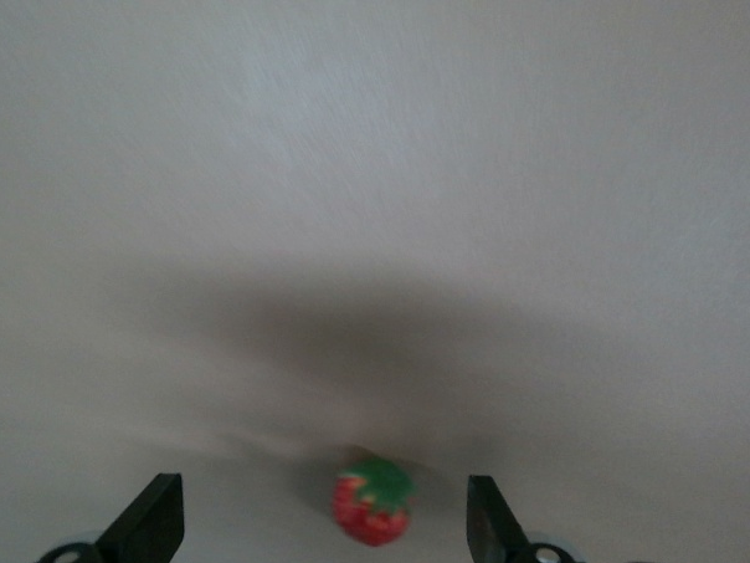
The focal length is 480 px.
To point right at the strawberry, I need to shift 1.7 centimetres to the right and 0.9 centimetres down.
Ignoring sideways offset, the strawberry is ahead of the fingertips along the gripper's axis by 1.5 centimetres.
